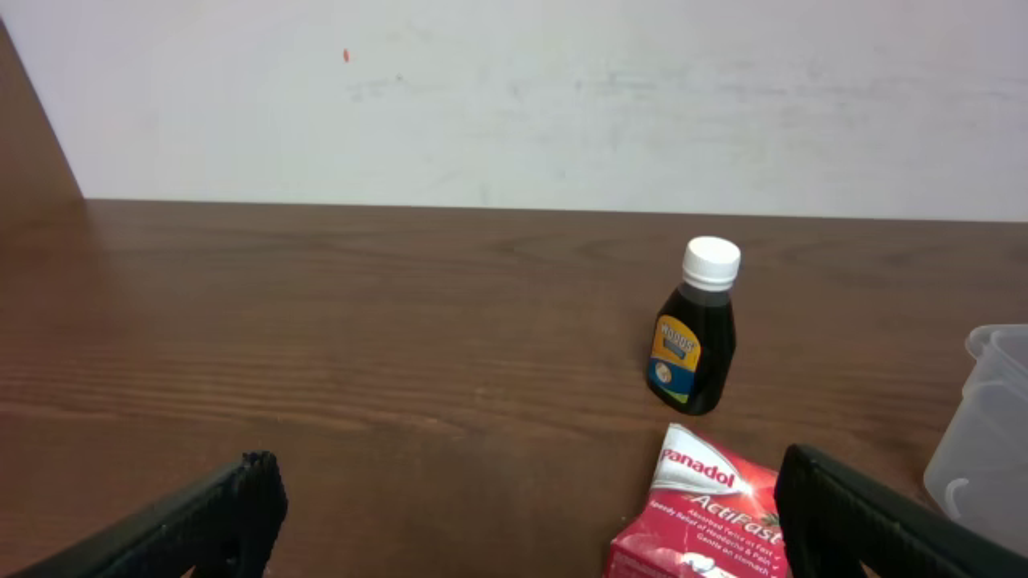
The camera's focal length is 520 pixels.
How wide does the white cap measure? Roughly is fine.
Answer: 3 cm wide.
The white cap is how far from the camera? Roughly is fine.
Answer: Maybe 29 cm.
